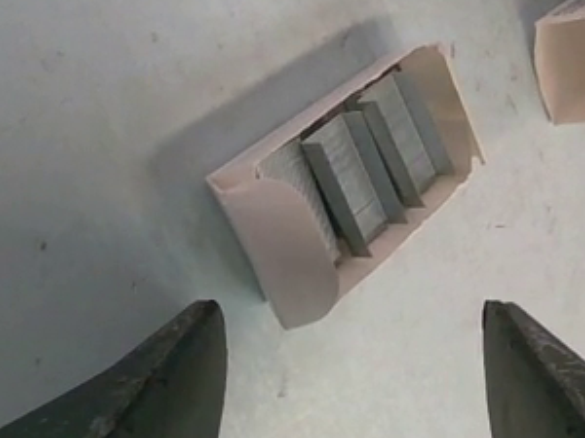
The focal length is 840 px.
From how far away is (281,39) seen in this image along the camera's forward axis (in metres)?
0.17

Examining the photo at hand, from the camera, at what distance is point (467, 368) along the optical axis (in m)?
0.20

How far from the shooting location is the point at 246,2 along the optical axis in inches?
6.33

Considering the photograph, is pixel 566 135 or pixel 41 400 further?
pixel 566 135

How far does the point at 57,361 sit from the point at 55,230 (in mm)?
21

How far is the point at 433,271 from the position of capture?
0.20 meters

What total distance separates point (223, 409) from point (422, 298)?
5.9 centimetres

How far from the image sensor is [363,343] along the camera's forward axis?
181 millimetres

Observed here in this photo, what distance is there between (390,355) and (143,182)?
0.237 ft

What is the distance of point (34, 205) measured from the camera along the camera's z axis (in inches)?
5.28

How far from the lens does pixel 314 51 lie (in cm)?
17.2

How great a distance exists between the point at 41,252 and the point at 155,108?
32 millimetres

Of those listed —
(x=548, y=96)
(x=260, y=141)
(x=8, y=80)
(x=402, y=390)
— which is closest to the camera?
(x=8, y=80)

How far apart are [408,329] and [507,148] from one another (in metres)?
0.06

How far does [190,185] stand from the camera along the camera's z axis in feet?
0.50

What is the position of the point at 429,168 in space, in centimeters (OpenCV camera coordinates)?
(3.0, -1.1, 18.2)

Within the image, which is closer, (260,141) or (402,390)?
(260,141)

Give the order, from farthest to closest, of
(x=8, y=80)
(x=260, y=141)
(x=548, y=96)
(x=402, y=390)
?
1. (x=548, y=96)
2. (x=402, y=390)
3. (x=260, y=141)
4. (x=8, y=80)

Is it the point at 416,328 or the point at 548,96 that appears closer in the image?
the point at 416,328

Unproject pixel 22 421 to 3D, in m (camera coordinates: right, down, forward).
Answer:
(-0.029, 0.022, 0.094)

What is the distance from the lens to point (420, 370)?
193 millimetres

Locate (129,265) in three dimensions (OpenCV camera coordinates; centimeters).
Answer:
(-2.7, 0.8, 14.5)
